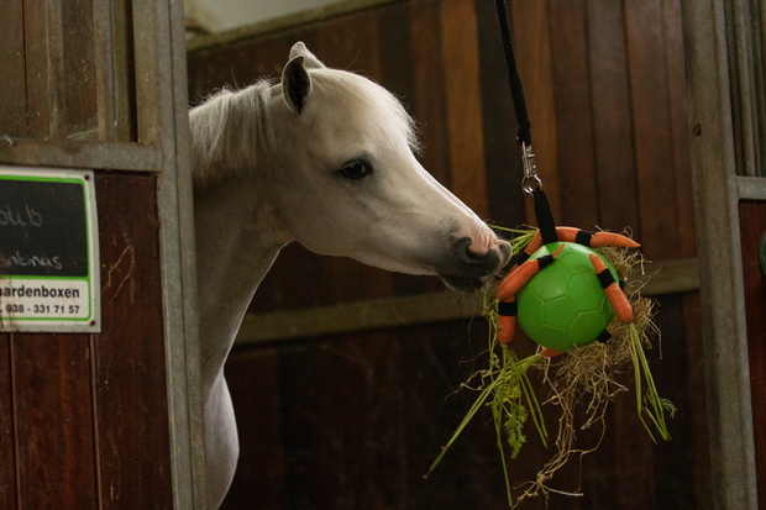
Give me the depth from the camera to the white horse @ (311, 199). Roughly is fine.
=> It's roughly 8 ft from the lens.
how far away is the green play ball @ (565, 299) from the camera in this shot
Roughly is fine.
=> The camera is 7 ft from the green play ball @ (565, 299).
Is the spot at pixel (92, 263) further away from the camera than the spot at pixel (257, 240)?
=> No
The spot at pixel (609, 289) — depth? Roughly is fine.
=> 7 ft from the camera.
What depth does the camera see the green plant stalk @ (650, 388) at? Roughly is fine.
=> 7 ft or so.
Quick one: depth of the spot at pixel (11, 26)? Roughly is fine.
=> That's 7 ft.
